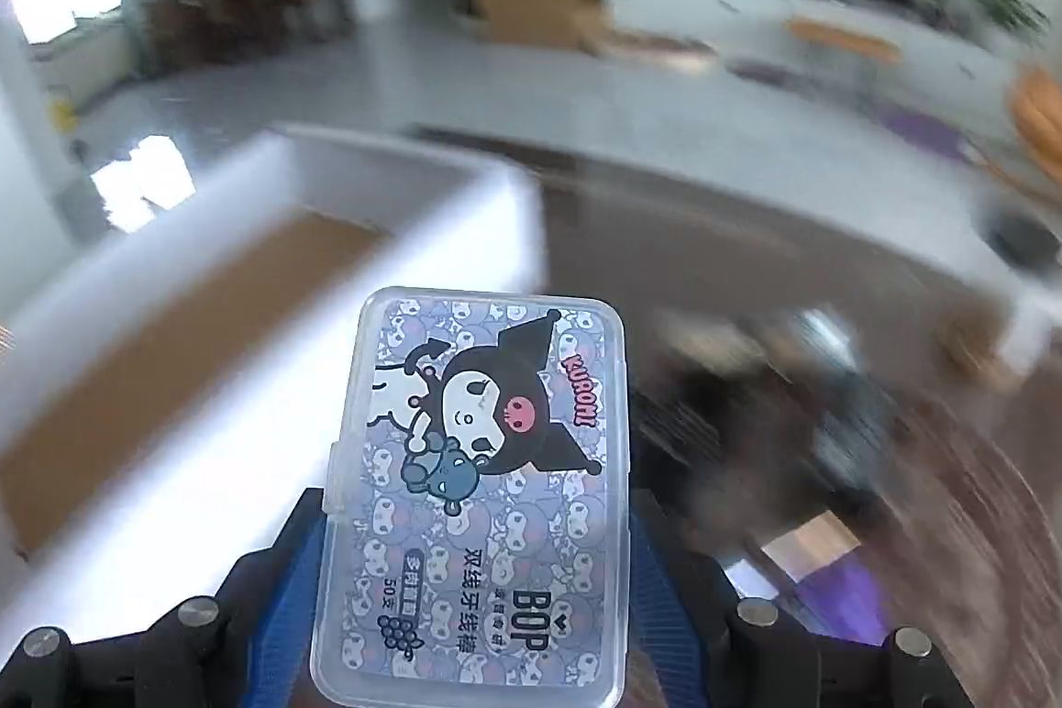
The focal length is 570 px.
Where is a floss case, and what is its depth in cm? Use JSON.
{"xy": [477, 515], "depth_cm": 10.6}
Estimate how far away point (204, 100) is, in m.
3.25
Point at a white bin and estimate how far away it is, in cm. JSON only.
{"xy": [243, 312], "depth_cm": 49.7}
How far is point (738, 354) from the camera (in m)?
0.36
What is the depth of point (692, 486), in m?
0.32
